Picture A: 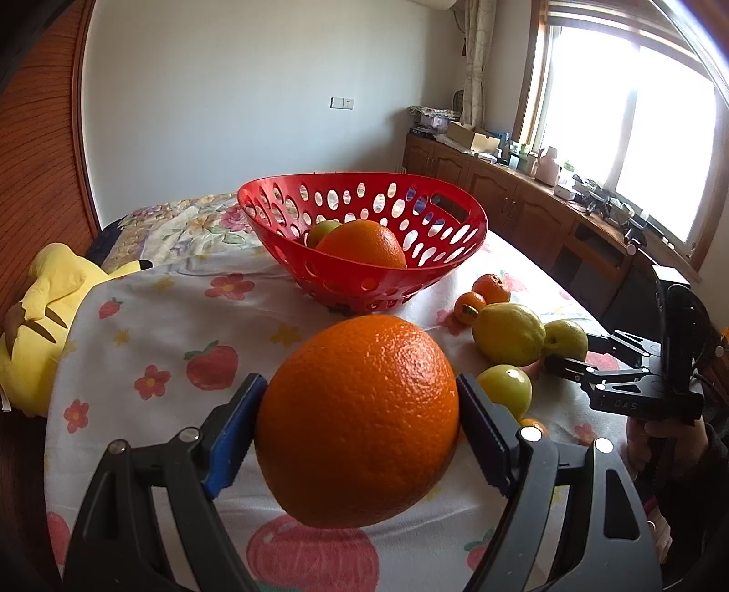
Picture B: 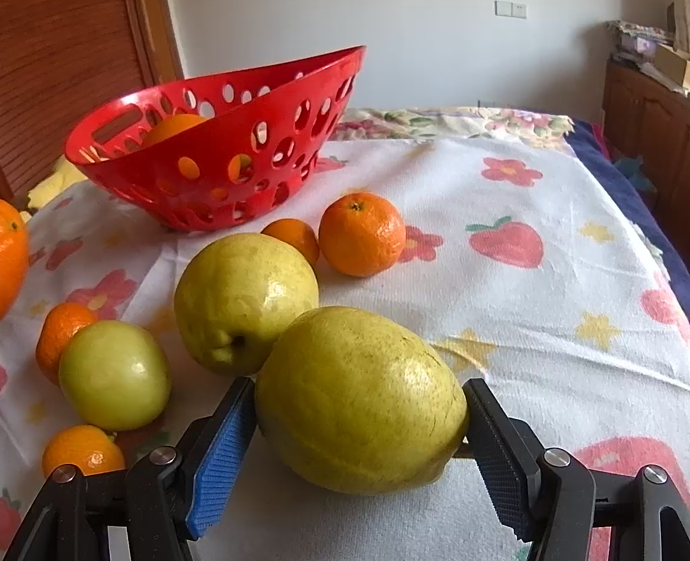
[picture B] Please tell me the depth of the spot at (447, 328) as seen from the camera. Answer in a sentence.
I'd say 164 millimetres.

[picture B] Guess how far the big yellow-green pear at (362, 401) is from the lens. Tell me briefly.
Roughly 87 millimetres.

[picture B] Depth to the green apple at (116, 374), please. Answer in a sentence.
I'd say 115 millimetres.

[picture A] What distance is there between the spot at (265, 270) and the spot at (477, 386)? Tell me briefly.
approx 272 millimetres

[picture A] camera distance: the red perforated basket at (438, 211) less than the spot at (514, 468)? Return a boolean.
False

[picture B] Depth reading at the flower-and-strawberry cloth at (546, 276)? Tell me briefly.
About 182 millimetres.

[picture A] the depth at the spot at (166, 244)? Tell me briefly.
Roughly 782 millimetres.

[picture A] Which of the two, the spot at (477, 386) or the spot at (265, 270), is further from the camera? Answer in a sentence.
The spot at (265, 270), it's more distant.

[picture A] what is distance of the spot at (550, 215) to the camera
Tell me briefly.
Estimated at 1108 millimetres.

